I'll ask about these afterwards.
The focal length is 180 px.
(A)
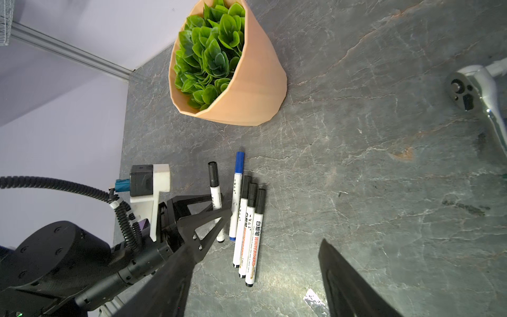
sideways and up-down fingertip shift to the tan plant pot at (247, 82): 0.3 in to the left, 2.6 in up
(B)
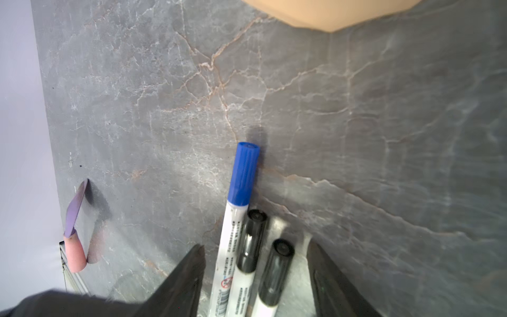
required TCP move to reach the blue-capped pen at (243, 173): 0.2 in to the left, 1.3 in up, 0.9 in forward
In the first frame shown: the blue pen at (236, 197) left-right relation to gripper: Left
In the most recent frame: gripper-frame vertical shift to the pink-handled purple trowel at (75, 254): 8.9 in down
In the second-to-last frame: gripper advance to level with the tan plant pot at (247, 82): 5.2 in
